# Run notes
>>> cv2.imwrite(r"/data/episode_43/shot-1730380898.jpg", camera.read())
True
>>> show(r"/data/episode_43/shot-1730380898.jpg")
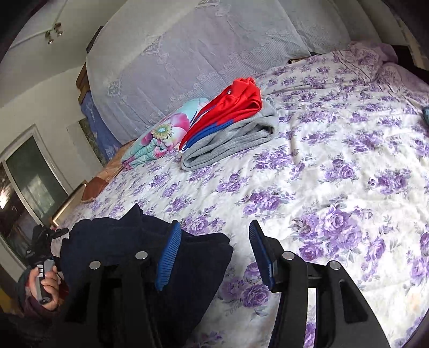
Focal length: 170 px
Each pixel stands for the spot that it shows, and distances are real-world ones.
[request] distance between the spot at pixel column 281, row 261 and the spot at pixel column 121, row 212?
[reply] Somewhere around 40 cm.
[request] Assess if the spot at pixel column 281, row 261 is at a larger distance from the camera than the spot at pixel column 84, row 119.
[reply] no
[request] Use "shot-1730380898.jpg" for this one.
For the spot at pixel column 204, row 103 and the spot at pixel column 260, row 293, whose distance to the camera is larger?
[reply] The spot at pixel column 204, row 103 is the more distant one.
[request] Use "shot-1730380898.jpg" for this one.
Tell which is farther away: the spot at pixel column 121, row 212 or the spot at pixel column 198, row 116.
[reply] The more distant is the spot at pixel column 198, row 116.
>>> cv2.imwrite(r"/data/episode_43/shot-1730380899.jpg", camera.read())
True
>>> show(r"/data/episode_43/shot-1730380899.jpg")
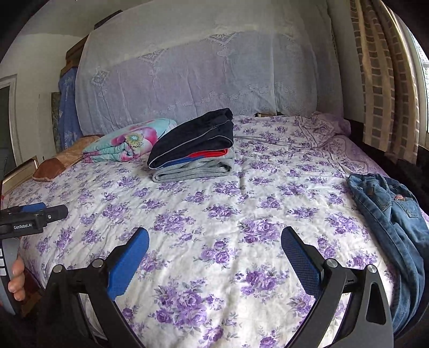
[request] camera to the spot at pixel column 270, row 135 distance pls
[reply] About 71 cm.
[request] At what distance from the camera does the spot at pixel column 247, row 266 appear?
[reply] Roughly 20 cm.
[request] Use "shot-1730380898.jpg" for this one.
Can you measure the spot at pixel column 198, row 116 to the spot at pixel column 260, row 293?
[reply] Just about 43 cm.
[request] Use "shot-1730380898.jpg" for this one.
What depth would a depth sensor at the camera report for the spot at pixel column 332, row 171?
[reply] Maybe 16 cm.
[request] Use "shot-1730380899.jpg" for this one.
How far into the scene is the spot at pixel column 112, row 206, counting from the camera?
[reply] Estimated at 35 cm.
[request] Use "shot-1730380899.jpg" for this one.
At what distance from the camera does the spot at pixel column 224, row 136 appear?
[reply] That's 42 cm.
